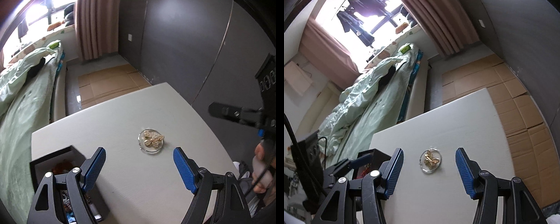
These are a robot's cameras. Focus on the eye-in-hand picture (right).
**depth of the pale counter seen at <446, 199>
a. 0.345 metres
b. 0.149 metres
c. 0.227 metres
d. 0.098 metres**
b

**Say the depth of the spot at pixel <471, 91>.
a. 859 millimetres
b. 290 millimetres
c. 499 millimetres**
a

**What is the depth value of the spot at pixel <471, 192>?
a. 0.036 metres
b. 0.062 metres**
b

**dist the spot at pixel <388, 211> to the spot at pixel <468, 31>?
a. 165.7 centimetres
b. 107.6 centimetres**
a

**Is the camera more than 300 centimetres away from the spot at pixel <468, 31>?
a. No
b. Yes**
a

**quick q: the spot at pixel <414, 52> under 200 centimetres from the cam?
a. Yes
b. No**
a

